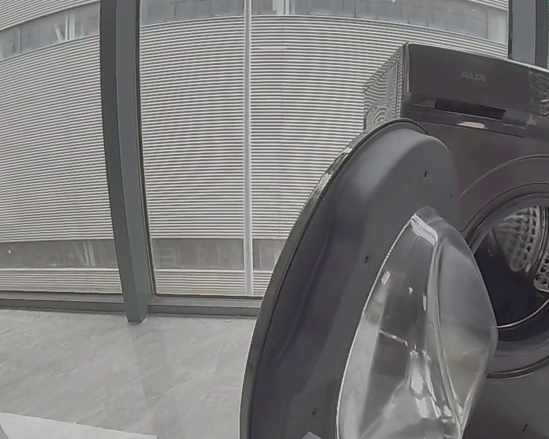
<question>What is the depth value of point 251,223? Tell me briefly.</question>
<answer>Estimated at 1.35 m.</answer>
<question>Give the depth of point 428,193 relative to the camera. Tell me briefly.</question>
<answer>I'd say 0.32 m.</answer>
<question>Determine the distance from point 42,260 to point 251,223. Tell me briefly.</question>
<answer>Best guess: 1.01 m.</answer>
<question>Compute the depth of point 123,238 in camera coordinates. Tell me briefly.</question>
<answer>Looks like 1.22 m.</answer>
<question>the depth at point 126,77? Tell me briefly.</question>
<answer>Depth: 1.16 m.</answer>
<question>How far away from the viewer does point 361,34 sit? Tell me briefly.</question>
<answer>Roughly 1.18 m from the viewpoint.</answer>
